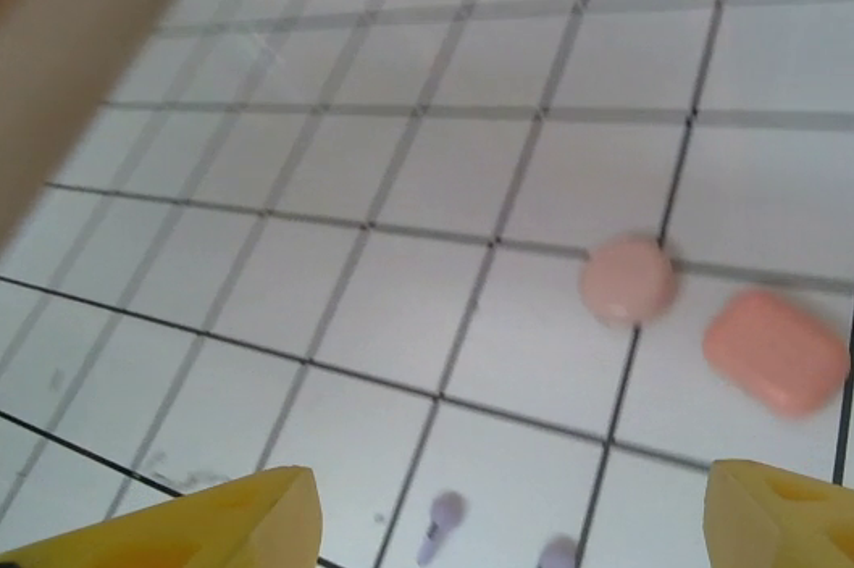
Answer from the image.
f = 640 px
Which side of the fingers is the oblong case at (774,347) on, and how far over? right: 12.1 centimetres
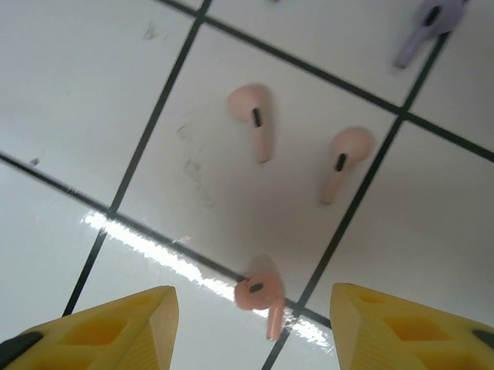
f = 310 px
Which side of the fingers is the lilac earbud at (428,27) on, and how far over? right: 6.9 centimetres
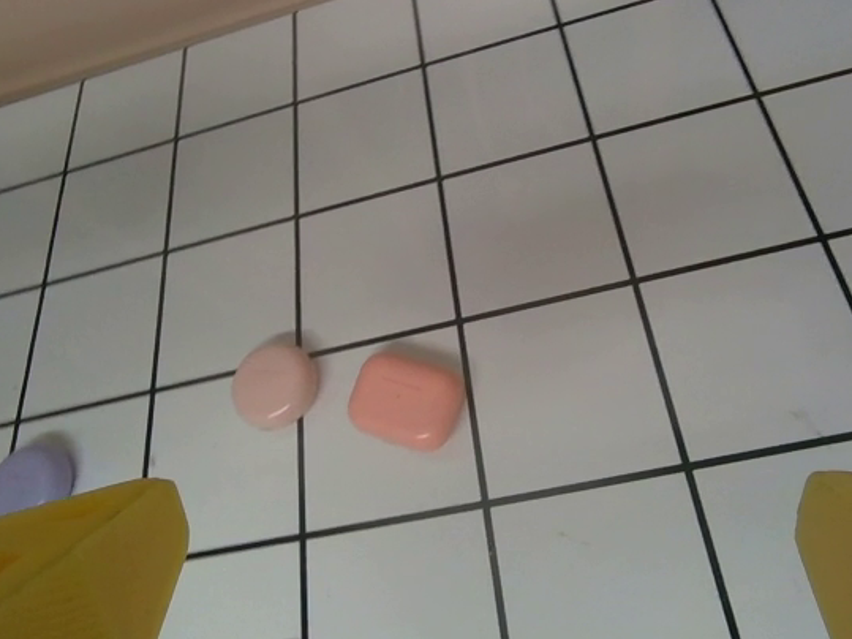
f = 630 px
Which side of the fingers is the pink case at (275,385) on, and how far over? left: 11.3 centimetres
